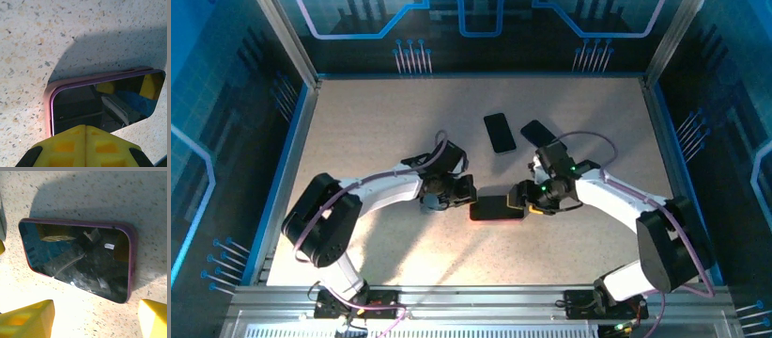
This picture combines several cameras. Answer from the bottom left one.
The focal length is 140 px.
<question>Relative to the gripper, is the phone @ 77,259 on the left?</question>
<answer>yep</answer>
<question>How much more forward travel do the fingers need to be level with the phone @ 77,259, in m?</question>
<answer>approximately 0.057 m</answer>
